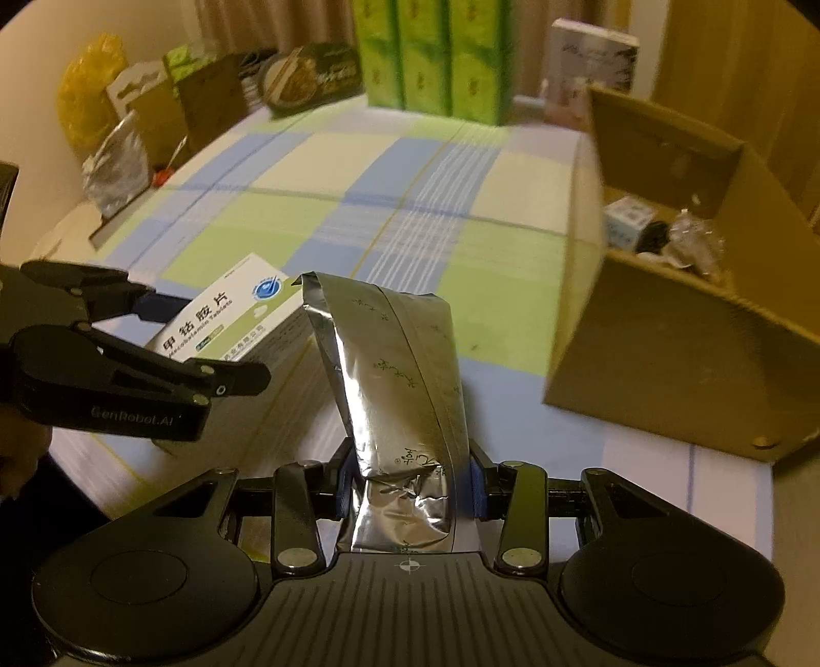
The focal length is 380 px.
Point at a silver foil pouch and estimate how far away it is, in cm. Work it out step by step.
Position in the image: (388, 348)
Endpoints: (341, 418), (462, 401)
Span in the image = sqrt((462 - 341)^2 + (418 - 401)^2) = 122 px
Actual span ≈ 3.8 cm
Distance = focal length * actual span / span in the image = 380 * 3.8 / 122 = 11.8 cm
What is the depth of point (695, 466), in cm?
20.7
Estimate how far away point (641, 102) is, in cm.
29.2
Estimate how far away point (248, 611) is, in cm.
4.3
